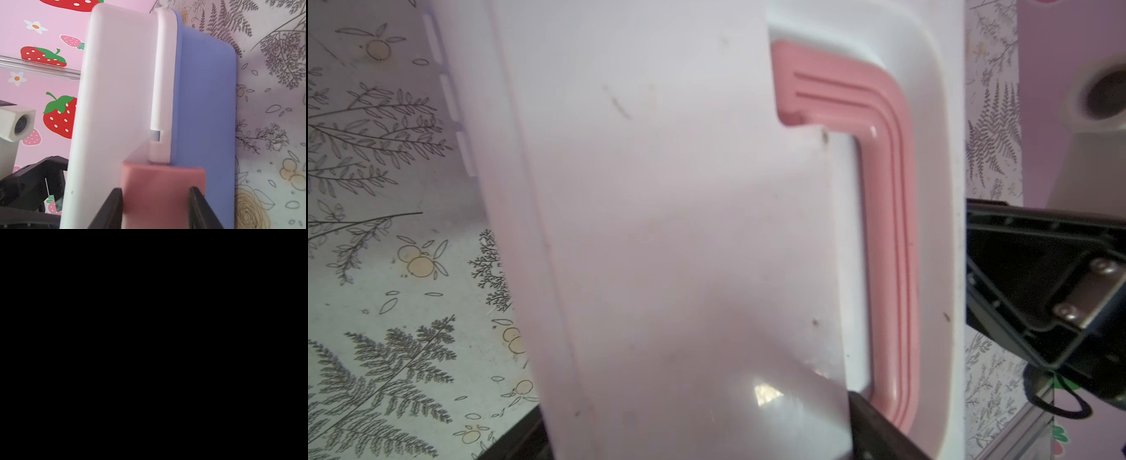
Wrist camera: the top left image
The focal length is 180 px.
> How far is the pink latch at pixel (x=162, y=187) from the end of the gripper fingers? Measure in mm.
approximately 8 millimetres
